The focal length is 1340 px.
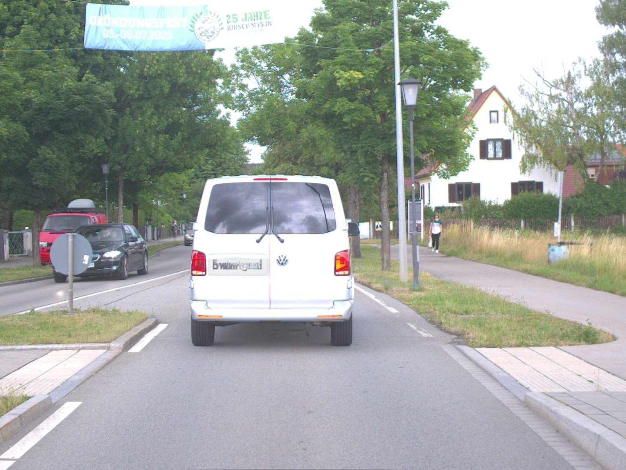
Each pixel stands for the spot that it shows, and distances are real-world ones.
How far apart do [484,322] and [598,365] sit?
17.8 feet

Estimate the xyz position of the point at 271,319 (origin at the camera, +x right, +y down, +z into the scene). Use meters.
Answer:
(-0.45, 0.90, 14.29)

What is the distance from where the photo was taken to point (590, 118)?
79.7 metres

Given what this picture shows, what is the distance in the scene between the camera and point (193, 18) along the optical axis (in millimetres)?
29636

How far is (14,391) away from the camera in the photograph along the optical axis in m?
11.4

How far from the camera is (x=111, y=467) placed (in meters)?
8.22

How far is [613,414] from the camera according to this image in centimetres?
943

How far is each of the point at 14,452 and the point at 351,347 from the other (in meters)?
6.86

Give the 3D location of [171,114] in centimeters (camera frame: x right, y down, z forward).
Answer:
(-619, -521, 5851)

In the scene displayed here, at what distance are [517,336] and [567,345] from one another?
1211 millimetres

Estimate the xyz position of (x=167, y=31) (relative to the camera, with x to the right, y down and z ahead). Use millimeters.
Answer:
(-3232, -4481, 29651)

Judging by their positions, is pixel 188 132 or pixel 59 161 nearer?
pixel 59 161

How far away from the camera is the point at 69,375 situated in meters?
12.6

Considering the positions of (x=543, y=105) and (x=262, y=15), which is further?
(x=543, y=105)

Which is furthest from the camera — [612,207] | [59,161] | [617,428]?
[612,207]

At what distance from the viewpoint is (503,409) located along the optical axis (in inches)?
419

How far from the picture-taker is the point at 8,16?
2142 inches

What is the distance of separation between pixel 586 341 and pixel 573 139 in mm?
63980

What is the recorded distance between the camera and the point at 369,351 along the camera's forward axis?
15.2 metres

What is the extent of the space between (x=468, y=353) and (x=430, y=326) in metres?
3.57

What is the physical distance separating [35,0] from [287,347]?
42.4m

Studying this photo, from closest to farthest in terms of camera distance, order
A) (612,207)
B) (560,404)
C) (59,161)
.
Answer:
(560,404), (59,161), (612,207)

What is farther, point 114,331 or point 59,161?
point 59,161
